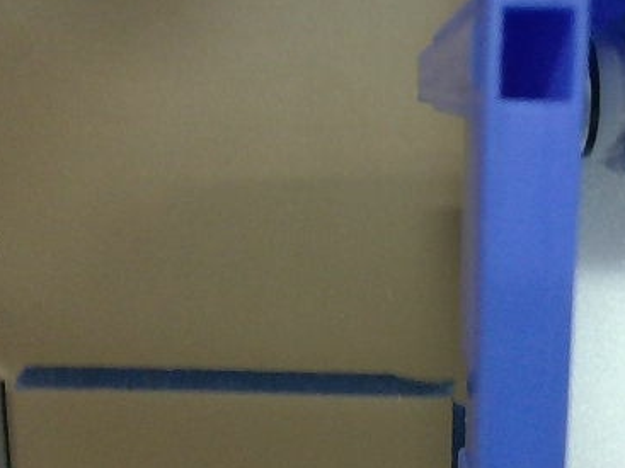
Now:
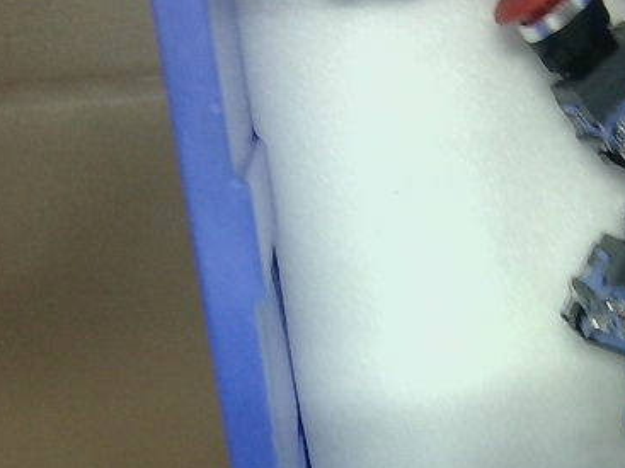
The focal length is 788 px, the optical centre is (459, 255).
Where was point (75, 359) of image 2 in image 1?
[166, 34]
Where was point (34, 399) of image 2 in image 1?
[120, 70]
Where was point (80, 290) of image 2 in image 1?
out of view
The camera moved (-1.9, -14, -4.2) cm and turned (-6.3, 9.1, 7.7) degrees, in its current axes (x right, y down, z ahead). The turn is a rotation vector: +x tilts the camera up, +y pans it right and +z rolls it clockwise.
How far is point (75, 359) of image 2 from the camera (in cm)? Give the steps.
In image 1: (166, 34)
Lens distortion: small
Corrected for the turn = (166, 34) rotated by (6.3, -9.1, -7.7) degrees = (-39, -29)
Parallax in y = -29 - 359 = -388 px
Pixels from centre = -29 - 255 = -284 px
Depth = (focal length * move down - pixels from centre * move ahead) / parallax = (788 * (-14) - (-284) * (-4.2)) / (-388) = (-11032 - 1192.8) / (-388) = -12224.8 / (-388) = 31.5 cm
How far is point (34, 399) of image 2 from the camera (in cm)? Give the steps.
In image 1: (120, 70)
Lens distortion: small
Corrected for the turn = (120, 70) rotated by (6.3, -9.1, -7.7) degrees = (-86, 17)
Parallax in y = 17 - 399 = -382 px
Pixels from centre = 17 - 255 = -238 px
Depth = (focal length * move down - pixels from centre * move ahead) / parallax = (788 * (-14) - (-238) * (-4.2)) / (-382) = (-11032 - 999.6) / (-382) = -12031.6 / (-382) = 31.5 cm
